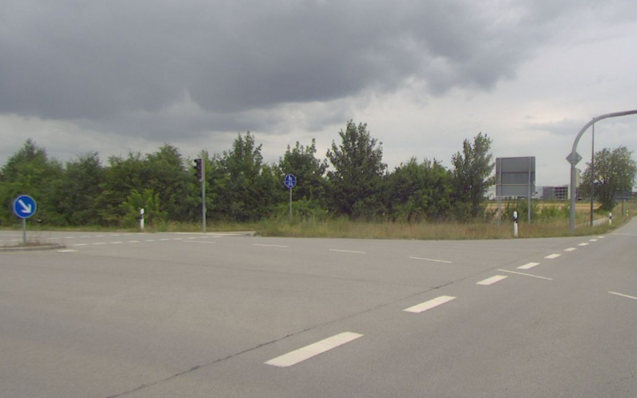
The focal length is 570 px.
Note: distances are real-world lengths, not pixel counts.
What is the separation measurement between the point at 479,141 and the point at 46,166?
26.7 meters

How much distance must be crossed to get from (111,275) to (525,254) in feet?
34.2

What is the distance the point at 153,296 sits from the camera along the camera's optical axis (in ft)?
26.8

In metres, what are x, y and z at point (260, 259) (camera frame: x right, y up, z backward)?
(-1.31, -1.36, -13.24)

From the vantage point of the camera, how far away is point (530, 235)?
2326 centimetres

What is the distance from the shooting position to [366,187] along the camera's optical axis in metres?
35.4

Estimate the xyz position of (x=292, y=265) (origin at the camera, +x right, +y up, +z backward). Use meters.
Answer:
(-0.55, -1.36, -12.17)

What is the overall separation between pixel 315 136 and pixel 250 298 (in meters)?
28.1

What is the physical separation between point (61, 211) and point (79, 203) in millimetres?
1367

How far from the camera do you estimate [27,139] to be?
3638 cm

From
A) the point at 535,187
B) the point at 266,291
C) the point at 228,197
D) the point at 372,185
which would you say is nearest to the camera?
the point at 266,291

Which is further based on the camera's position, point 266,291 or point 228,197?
point 228,197

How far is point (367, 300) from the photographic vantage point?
7.97 metres

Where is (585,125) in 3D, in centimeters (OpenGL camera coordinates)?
(1313, 348, -2698)

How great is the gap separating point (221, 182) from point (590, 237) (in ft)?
63.9

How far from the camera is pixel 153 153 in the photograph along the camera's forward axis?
32.3 m

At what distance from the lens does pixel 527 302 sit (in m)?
8.01

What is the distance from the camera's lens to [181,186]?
104 ft

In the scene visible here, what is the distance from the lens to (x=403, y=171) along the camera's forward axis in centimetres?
3629

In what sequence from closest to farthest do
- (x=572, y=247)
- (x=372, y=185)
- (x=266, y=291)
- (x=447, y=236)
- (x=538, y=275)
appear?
(x=266, y=291), (x=538, y=275), (x=572, y=247), (x=447, y=236), (x=372, y=185)

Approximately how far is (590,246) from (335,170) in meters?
19.8

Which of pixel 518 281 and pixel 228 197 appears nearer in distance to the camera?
pixel 518 281

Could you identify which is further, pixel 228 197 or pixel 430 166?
pixel 430 166
